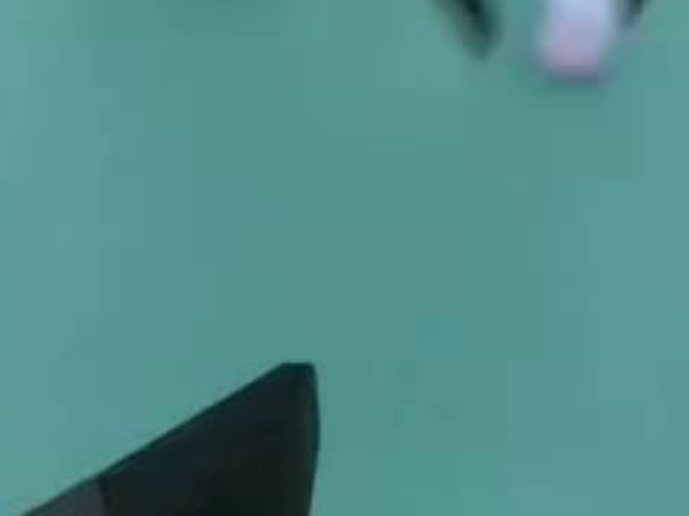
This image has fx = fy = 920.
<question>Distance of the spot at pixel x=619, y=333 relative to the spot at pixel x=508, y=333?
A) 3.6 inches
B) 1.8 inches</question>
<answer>B</answer>
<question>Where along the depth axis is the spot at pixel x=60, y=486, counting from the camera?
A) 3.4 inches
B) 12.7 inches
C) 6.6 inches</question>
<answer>B</answer>
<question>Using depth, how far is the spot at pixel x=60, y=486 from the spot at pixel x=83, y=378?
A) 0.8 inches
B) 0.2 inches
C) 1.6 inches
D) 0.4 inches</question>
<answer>C</answer>
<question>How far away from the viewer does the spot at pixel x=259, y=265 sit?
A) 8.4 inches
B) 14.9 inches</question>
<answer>B</answer>
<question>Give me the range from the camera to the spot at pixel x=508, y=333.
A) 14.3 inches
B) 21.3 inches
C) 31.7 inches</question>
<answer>A</answer>
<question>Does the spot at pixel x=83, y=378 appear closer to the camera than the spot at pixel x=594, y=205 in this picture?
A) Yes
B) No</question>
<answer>A</answer>
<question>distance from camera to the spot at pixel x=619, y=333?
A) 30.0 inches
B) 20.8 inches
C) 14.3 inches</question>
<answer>C</answer>
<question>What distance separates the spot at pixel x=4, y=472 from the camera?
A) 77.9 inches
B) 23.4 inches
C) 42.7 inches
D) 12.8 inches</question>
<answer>D</answer>
